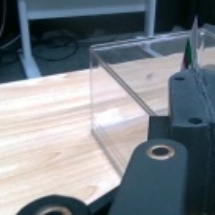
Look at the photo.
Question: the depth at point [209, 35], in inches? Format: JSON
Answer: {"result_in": 15.7}

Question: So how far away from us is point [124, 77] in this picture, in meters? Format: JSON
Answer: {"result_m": 0.393}

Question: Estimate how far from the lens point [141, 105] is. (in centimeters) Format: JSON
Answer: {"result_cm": 27.3}

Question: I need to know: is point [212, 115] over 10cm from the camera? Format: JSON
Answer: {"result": false}

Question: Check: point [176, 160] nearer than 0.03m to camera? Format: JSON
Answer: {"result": false}

